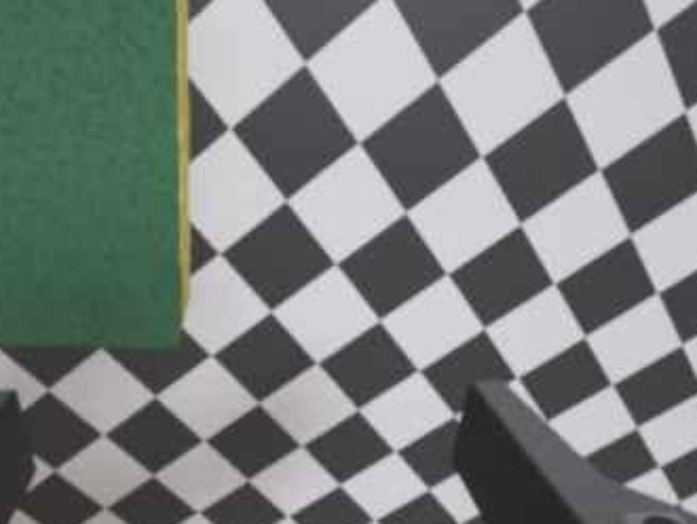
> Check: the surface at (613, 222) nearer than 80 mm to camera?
No
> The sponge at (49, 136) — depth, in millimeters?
About 94 mm
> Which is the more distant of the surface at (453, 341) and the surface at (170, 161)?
The surface at (453, 341)
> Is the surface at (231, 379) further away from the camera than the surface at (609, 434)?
No
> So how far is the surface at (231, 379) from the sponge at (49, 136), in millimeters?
About 99 mm
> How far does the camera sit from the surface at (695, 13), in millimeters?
About 156 mm
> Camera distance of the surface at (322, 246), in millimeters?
About 153 mm
